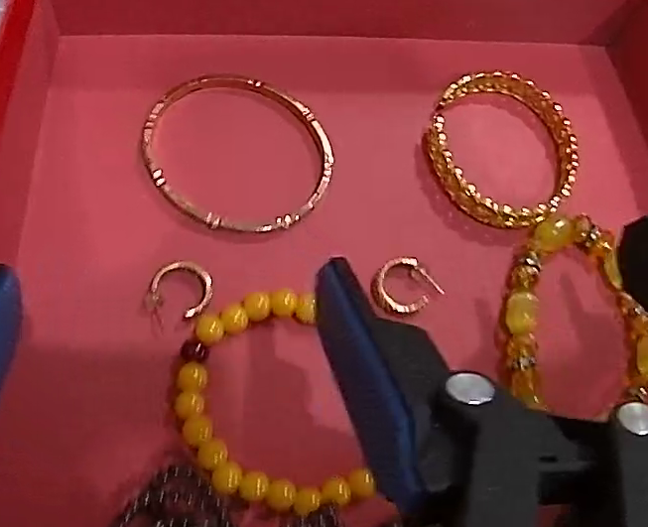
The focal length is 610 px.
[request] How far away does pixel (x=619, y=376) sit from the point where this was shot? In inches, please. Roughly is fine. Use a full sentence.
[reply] Pixel (x=619, y=376) appears at a camera distance of 7 inches.
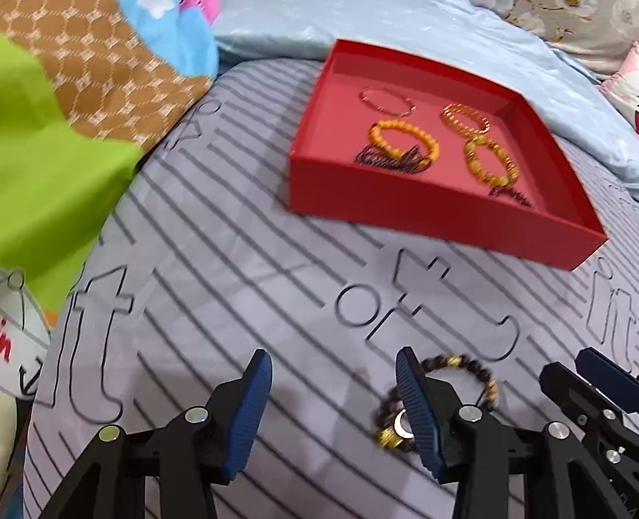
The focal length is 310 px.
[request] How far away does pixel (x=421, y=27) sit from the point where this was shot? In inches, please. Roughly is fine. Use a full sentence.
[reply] Pixel (x=421, y=27) appears at a camera distance of 17 inches.
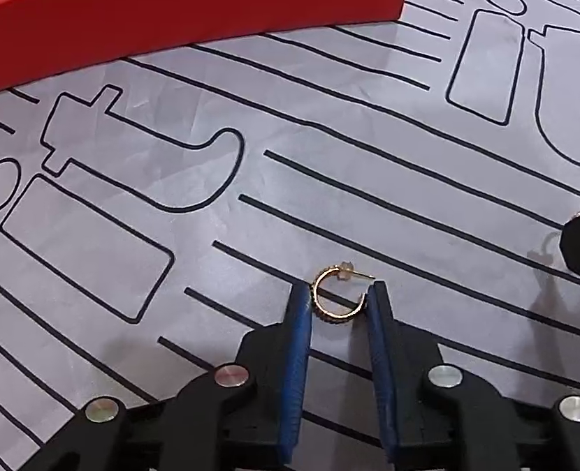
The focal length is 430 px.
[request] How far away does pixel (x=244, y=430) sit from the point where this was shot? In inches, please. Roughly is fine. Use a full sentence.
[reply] Pixel (x=244, y=430) appears at a camera distance of 3 inches.
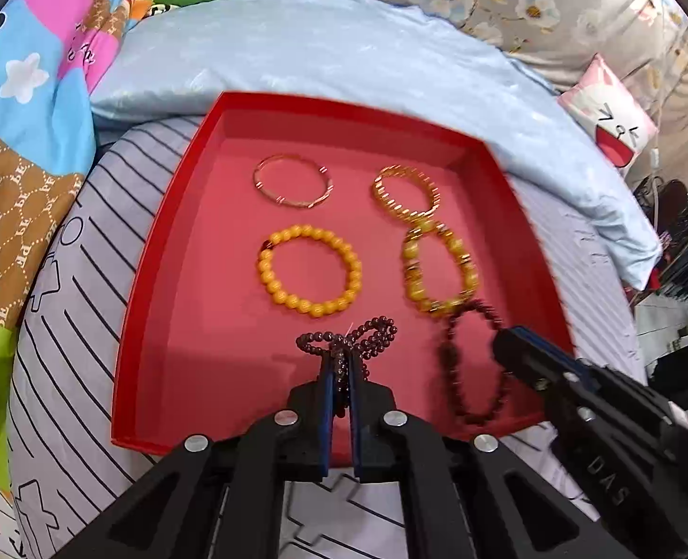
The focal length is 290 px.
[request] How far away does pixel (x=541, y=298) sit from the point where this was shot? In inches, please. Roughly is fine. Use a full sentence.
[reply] Pixel (x=541, y=298) appears at a camera distance of 7 inches.
